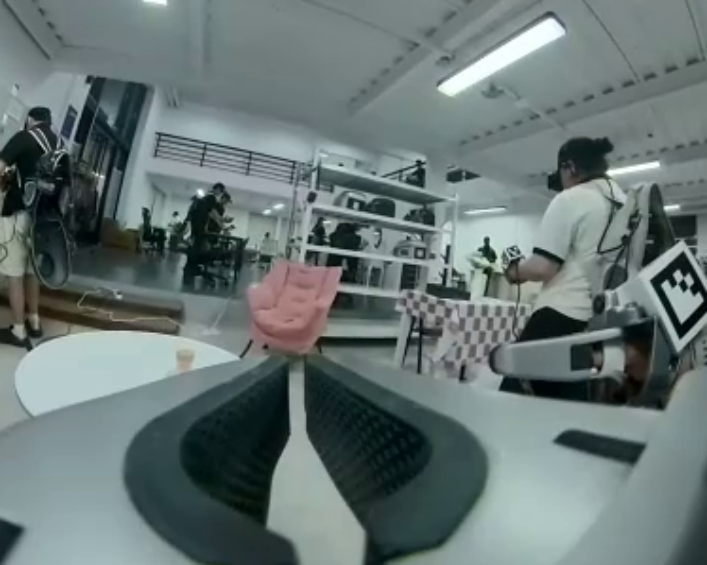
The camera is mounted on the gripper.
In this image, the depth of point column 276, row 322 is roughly 2.14 metres.
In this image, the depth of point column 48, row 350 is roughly 0.40 metres.
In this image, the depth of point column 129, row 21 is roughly 1.41 metres.
